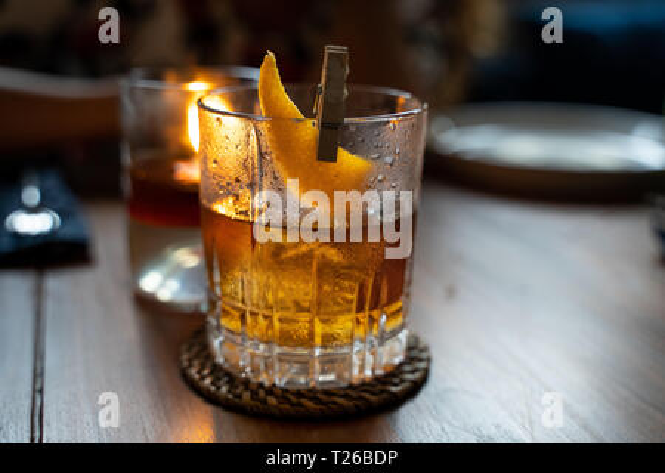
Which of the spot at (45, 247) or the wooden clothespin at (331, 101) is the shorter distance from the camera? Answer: the wooden clothespin at (331, 101)
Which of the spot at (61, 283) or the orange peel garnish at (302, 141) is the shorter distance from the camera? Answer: the orange peel garnish at (302, 141)
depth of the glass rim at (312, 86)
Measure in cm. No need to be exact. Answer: approximately 46 cm
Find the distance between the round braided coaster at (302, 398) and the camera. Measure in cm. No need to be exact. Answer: approximately 43 cm
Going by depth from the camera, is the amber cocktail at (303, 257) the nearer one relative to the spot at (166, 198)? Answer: yes
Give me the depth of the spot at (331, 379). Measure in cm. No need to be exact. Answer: approximately 44 cm
